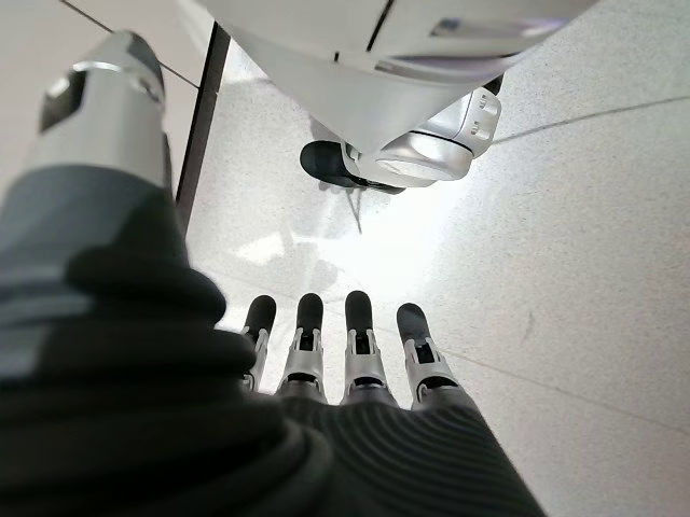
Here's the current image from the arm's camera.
### Please report the distance between the lens and the spot at (618, 437). Give it in centimeters.
60cm

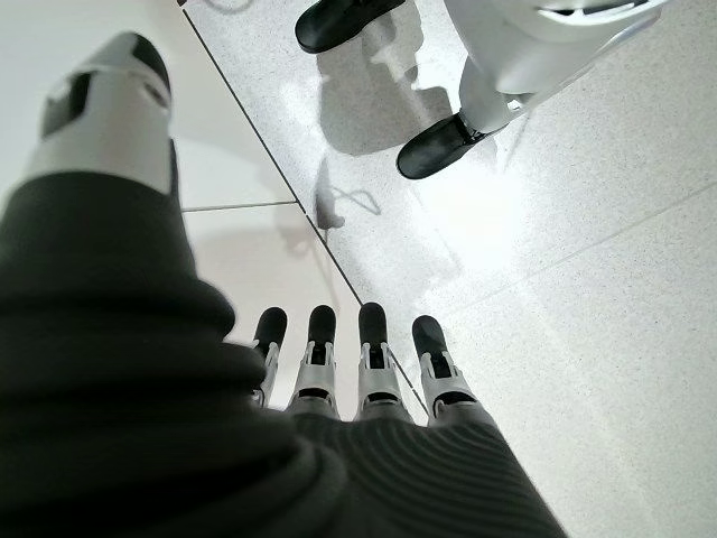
### Please report the distance between the lens and the spot at (212, 50). Give it in centimeters.
62cm

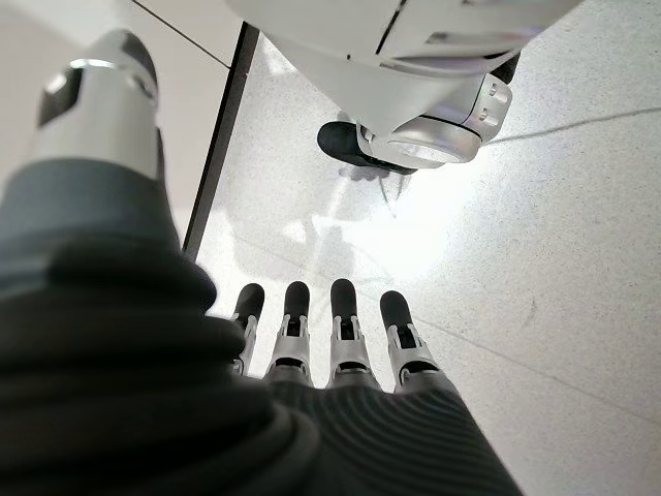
### Please report the distance between the lens and the spot at (523, 51). Give it in centimeters.
53cm

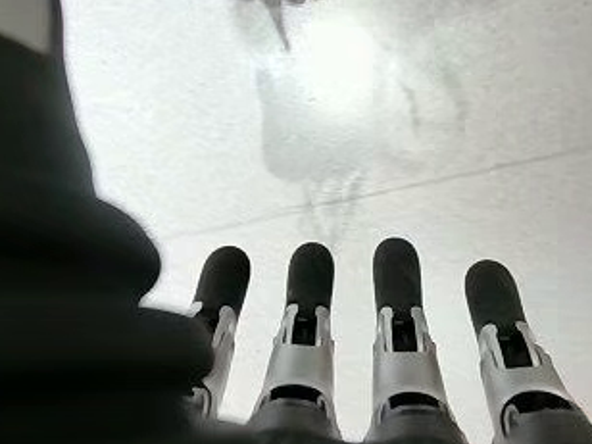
### Please report the distance between the lens and the spot at (172, 27). Give it in centimeters.
61cm

